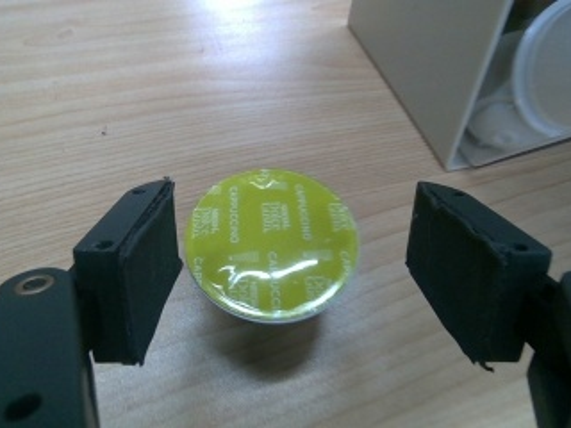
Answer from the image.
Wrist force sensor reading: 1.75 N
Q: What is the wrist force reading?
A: 1.75 N
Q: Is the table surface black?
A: No, it's light wood.
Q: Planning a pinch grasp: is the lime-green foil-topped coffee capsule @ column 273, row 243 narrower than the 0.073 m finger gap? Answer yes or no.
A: yes
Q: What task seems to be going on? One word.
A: Grasping
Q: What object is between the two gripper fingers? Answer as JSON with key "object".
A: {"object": "coffee capsule"}
